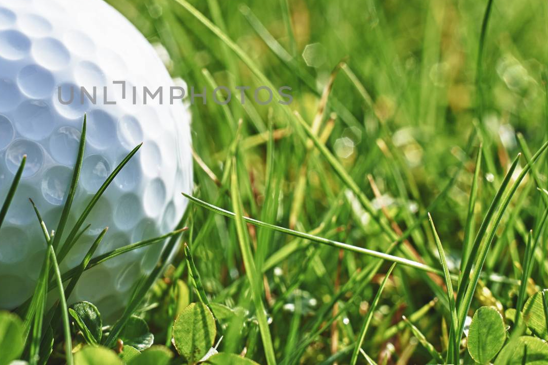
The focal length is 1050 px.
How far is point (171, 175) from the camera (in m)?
0.116
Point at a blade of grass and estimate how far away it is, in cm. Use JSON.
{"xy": [317, 239], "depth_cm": 10.3}
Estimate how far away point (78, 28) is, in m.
0.116
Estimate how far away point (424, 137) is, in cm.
14.5
